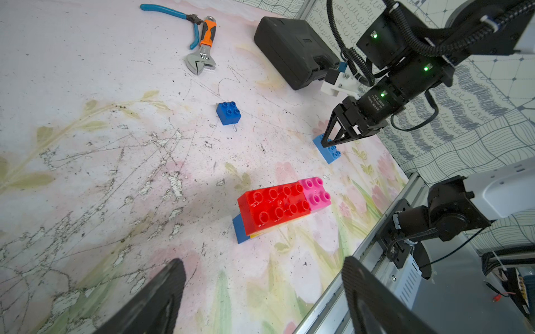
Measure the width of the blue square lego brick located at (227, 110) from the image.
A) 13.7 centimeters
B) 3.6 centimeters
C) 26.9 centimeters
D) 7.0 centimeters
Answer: B
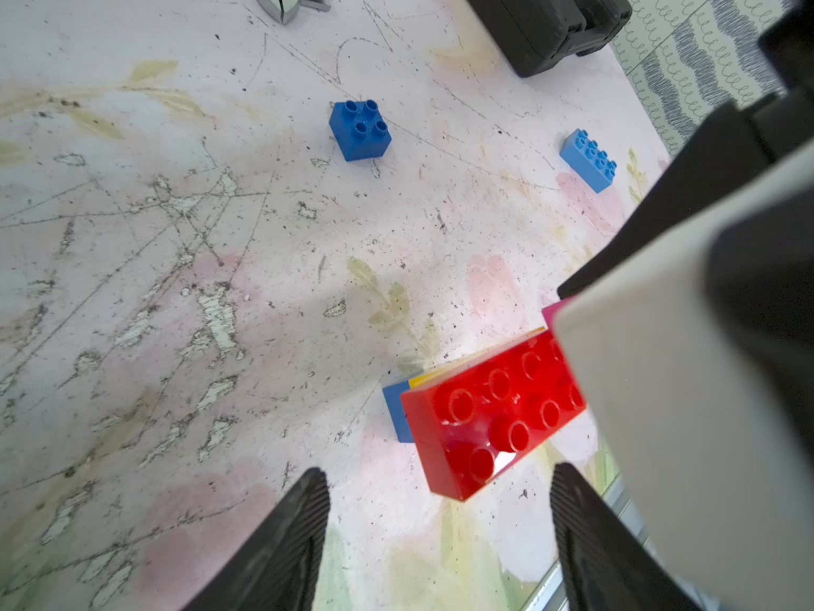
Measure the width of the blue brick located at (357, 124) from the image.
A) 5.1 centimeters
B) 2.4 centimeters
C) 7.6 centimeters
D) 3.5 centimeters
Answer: D
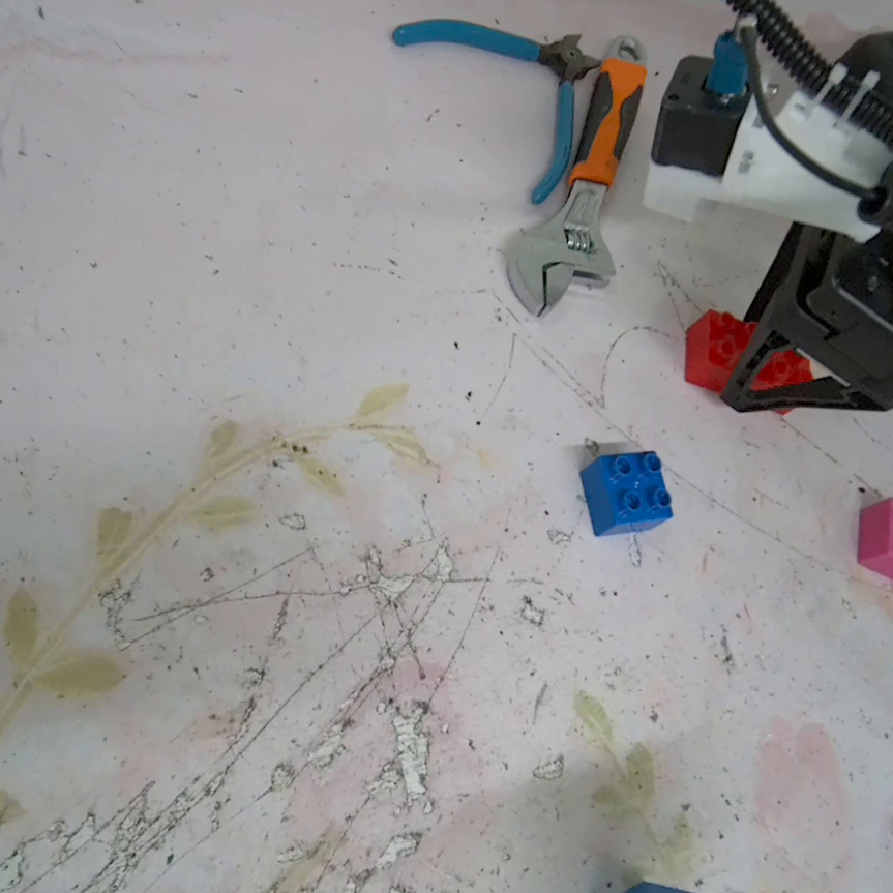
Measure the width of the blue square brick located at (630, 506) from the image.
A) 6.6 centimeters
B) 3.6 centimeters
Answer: B
